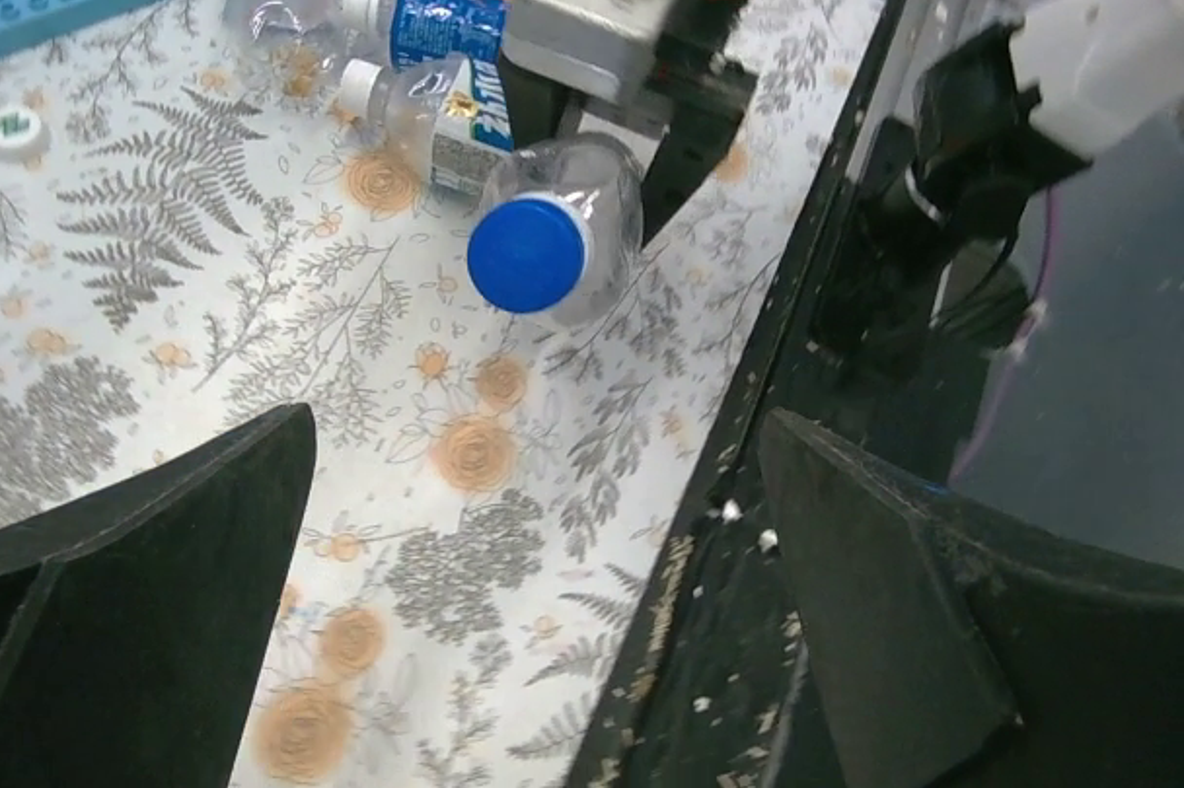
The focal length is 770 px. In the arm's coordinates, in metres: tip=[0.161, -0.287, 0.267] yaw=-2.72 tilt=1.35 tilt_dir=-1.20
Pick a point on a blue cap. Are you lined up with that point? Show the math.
Blue cap: at (528, 250)
Spot straight below the gripper: (436, 599)
Offset right in the image ≈ 0.003 m
Offset up in the image ≈ 0.057 m
Image right, in the arm's axes = (cos(yaw), sin(yaw)) = (cos(-2.72), sin(-2.72)) = (-0.912, -0.409)
Image up, in the arm's axes = (-sin(yaw), cos(yaw)) = (0.409, -0.912)
Move = offset right × image right + offset up × image up = 0.003 × (-0.912, -0.409) + 0.057 × (0.409, -0.912) = (0.021, -0.053) m
Target = tip + move = (0.161, -0.287) + (0.021, -0.053) = (0.182, -0.340) m
Length of the move = √(0.021² + (-0.053)²) = 0.057 m
Lined up (within 0.02 m)? 0.057 ≥ 0.02, so no
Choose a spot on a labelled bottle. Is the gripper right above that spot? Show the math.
Labelled bottle: at (415, 20)
Spot straight below the gripper: (436, 599)
Offset right in the image ≈ -0.038 m
Offset up in the image ≈ 0.304 m
Image right, in the arm's axes = (cos(yaw), sin(yaw)) = (cos(-2.72), sin(-2.72)) = (-0.912, -0.409)
Image up, in the arm's axes = (-sin(yaw), cos(yaw)) = (0.409, -0.912)
Move = offset right × image right + offset up × image up = -0.038 × (-0.912, -0.409) + 0.304 × (0.409, -0.912) = (0.159, -0.262) m
Target = tip + move = (0.161, -0.287) + (0.159, -0.262) = (0.320, -0.549) m
Length of the move = √(0.159² + (-0.262)²) = 0.306 m
Lined up (within 0.02 m)? 0.306 ≥ 0.02, so no
